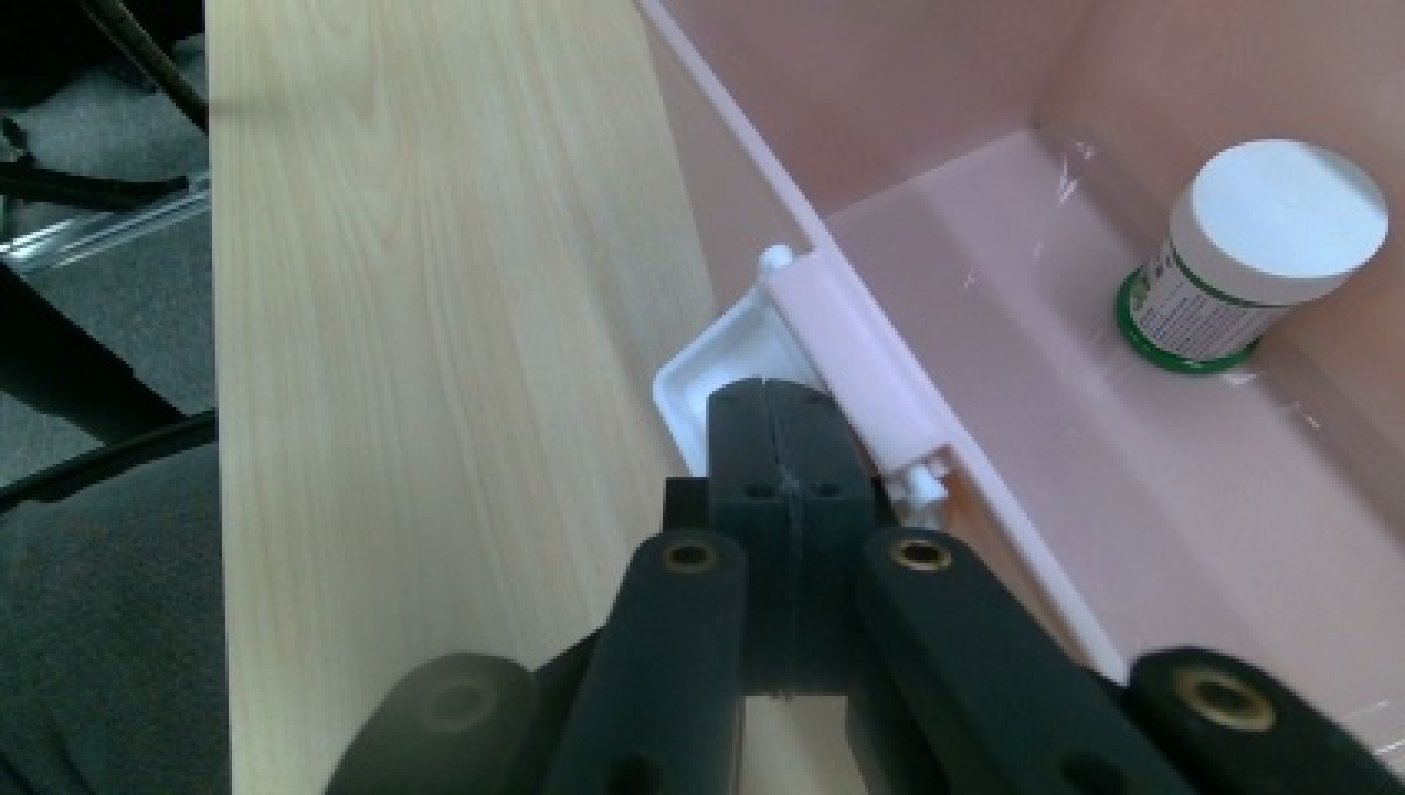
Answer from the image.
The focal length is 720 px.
<question>Is the white cap at (1280, 223) more than 0.03 m in width? Format: JSON</question>
<answer>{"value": true}</answer>
